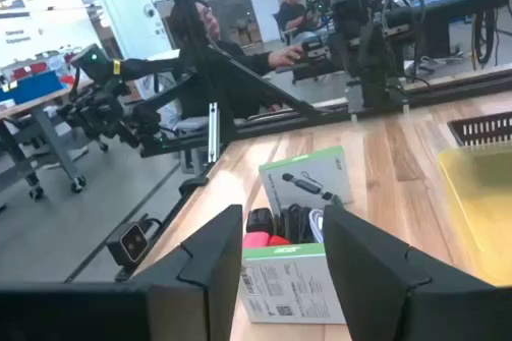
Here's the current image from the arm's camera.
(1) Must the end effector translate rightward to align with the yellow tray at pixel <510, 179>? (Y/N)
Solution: Y
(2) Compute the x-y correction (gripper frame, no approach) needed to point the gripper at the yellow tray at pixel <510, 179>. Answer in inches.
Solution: 11.4 inches to the right and 3.9 inches down
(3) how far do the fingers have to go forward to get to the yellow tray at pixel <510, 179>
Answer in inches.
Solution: Around 10.0 inches
